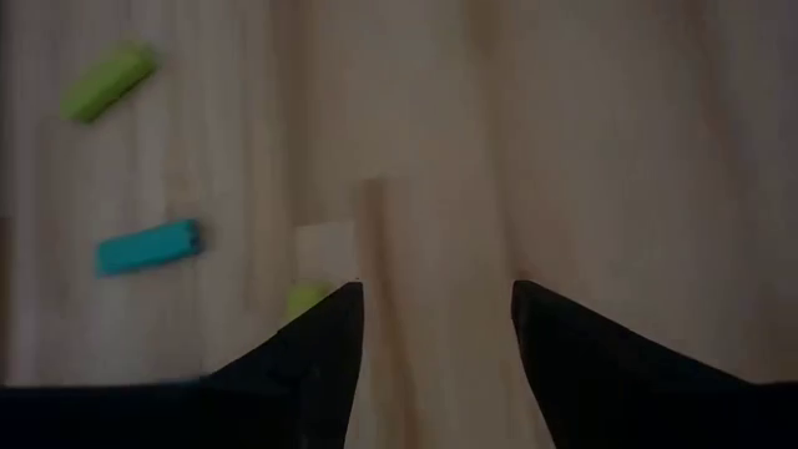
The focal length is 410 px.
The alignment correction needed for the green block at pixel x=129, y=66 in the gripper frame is 21 cm to the left and 7 cm up.
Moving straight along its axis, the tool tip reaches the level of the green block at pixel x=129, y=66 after 22 cm.
